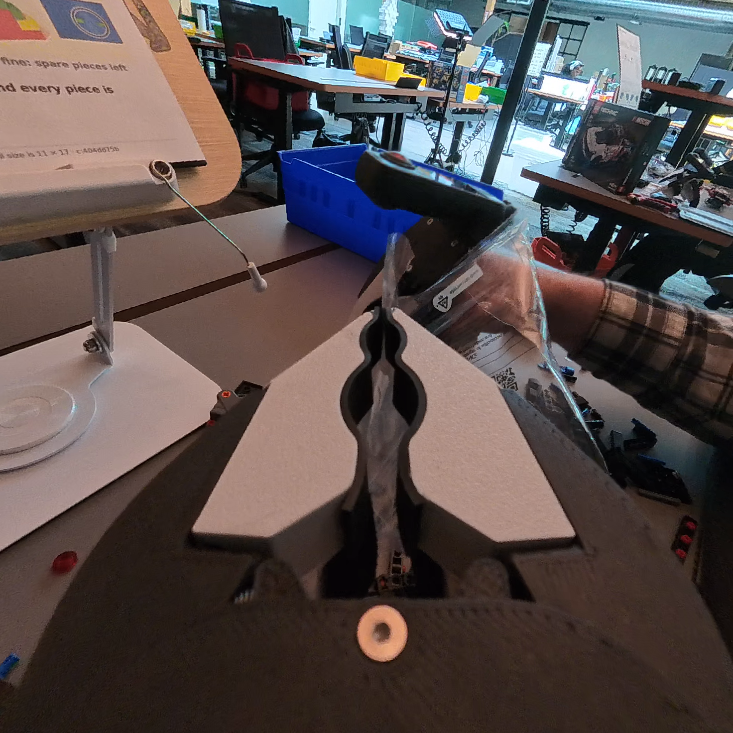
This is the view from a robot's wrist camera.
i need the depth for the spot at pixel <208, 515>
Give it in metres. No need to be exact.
about 0.07 metres
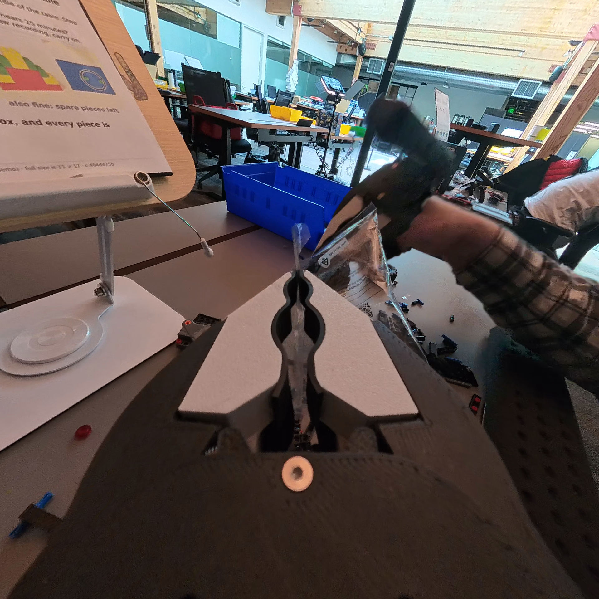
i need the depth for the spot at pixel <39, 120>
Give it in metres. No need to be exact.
about 0.18 metres
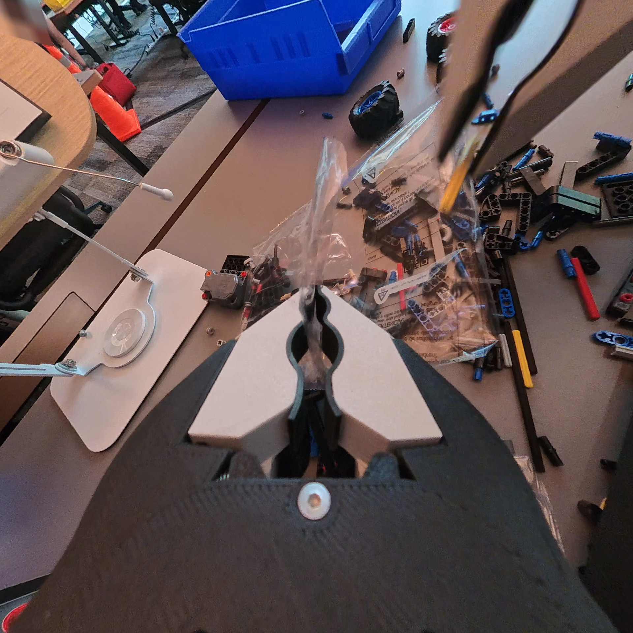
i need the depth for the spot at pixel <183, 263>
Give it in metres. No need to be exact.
about 0.35 metres
